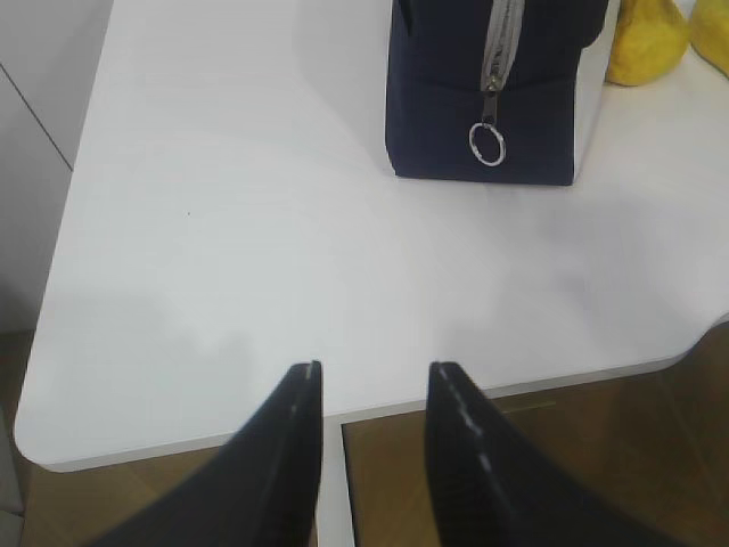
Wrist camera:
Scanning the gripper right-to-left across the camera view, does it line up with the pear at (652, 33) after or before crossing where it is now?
before

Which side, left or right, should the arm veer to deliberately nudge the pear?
right

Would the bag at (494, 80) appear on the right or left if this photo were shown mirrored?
left

